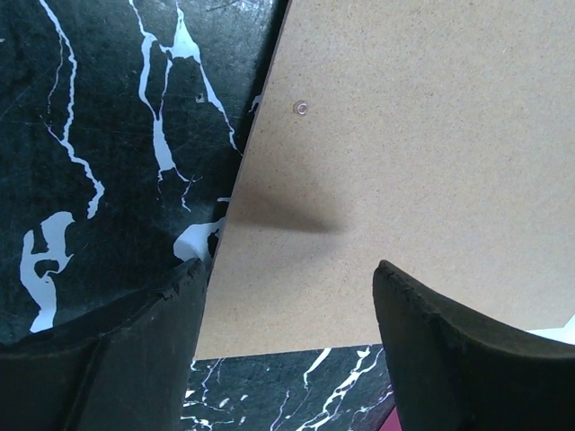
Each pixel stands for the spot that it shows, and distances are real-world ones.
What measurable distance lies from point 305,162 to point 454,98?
6.4cm

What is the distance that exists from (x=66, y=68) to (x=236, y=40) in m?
0.045

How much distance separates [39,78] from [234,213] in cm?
7.0

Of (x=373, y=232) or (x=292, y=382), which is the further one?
(x=292, y=382)

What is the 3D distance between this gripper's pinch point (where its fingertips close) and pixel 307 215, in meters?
0.022

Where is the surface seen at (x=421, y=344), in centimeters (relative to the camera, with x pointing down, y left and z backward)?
(3.1, -3.2, -9.1)

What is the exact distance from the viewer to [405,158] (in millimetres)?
157

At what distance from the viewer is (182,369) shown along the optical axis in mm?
120

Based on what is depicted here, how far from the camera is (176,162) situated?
123mm

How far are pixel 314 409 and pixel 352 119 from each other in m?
0.206

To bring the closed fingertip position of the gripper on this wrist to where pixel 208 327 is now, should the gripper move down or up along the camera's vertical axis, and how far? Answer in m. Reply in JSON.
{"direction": "down", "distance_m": 0.029}

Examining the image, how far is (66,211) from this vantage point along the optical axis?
11.6 centimetres

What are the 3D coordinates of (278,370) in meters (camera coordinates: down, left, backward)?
(0.086, 0.005, -0.215)

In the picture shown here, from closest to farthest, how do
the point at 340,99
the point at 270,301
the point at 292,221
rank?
the point at 340,99
the point at 292,221
the point at 270,301

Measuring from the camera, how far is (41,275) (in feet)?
0.405

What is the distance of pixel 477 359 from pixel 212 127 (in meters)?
0.095

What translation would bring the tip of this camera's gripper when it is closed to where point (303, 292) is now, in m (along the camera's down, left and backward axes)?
(0.016, -0.007, -0.031)

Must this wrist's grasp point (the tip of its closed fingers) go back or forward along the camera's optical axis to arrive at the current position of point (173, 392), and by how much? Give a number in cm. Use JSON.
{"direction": "back", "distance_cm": 3.9}

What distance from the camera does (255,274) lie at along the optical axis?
163 mm

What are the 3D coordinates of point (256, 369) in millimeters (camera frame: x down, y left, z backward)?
(82, 16, -205)

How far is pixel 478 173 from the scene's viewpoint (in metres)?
0.177

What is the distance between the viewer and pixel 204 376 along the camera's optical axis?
188 millimetres

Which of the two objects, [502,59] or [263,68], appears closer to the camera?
[263,68]

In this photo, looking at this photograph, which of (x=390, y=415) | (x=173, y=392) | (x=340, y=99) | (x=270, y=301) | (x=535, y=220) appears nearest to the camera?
(x=173, y=392)

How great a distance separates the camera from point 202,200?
13.5 centimetres

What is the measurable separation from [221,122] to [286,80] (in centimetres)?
2.4

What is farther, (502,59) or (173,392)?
(502,59)
